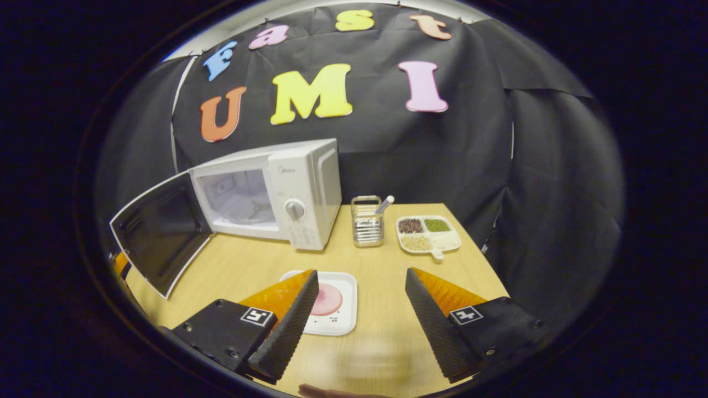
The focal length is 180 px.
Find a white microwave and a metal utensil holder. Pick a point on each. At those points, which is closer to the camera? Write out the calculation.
White microwave: at (287, 194), depth ≈ 33.2 cm
Metal utensil holder: at (368, 221), depth ≈ 43.9 cm
Depths: 33.2 < 43.9
Answer: white microwave
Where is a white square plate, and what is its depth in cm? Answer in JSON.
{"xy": [345, 315], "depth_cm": 24.0}
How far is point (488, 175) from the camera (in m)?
0.685
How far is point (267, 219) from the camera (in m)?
0.465
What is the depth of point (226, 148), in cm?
67.4
